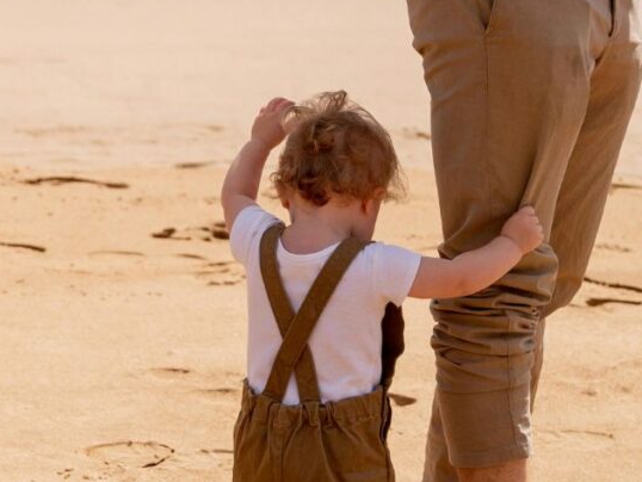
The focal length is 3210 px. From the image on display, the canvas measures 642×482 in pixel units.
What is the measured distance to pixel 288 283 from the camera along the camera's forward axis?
15.3 feet

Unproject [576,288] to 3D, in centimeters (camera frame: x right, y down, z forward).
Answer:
(43, 8, 536)

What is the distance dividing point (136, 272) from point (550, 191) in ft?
13.3

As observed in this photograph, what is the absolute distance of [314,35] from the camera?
48.4 feet

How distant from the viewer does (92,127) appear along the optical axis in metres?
11.8

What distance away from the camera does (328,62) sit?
13782mm

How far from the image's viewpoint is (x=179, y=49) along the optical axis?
14.1m

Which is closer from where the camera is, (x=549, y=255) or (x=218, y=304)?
(x=549, y=255)

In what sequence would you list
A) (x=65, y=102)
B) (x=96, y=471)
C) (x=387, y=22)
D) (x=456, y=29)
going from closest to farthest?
(x=456, y=29) < (x=96, y=471) < (x=65, y=102) < (x=387, y=22)

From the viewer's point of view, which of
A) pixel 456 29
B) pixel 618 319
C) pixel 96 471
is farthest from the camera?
pixel 618 319

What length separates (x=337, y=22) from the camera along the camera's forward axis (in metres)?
15.3

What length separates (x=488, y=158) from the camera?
15.3ft

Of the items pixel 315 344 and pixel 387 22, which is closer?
pixel 315 344

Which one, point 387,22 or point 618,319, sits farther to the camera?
point 387,22

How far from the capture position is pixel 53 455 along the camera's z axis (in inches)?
250

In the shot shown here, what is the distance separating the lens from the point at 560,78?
4588 millimetres

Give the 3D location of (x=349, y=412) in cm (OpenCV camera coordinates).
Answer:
(4, 25, 465)

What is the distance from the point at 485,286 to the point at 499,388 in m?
0.22

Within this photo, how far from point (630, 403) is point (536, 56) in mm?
2549

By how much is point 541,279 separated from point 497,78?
1.25 ft

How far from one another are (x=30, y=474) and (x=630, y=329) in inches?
88.0

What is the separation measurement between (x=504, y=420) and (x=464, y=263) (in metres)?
0.31

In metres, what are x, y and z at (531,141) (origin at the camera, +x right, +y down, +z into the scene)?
(0.31, -0.14, 4.65)
